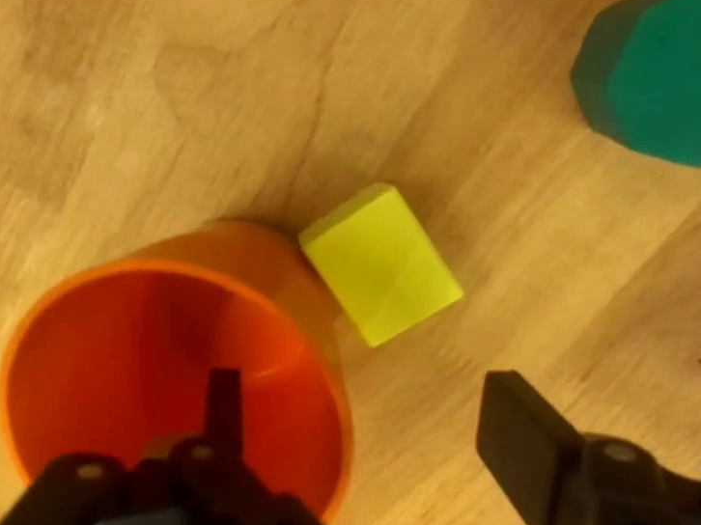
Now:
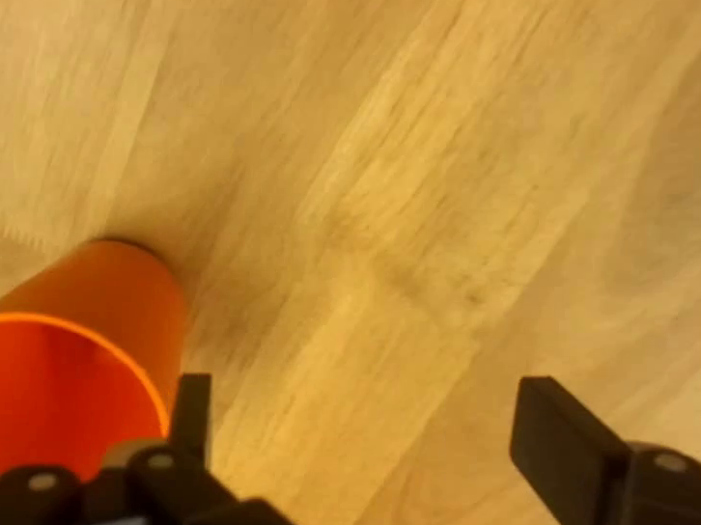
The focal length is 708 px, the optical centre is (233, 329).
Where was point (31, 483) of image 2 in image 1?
on the gripper
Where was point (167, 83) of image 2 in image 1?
hidden
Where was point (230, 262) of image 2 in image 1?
out of view
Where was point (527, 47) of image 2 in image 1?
hidden
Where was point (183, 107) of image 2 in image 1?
hidden
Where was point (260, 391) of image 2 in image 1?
out of view
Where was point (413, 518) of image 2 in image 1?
out of view
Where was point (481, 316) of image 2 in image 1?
out of view
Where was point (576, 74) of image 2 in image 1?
hidden
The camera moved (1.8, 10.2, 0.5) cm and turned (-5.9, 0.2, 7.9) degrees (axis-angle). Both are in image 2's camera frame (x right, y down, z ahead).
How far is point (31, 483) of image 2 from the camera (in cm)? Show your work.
Match in image 1: it moves with the camera, so can't triangulate
Depth by eye ~ 11.0 cm
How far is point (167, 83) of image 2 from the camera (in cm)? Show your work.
Match in image 1: hidden, so can't triangulate
Depth by eye ~ 24.6 cm
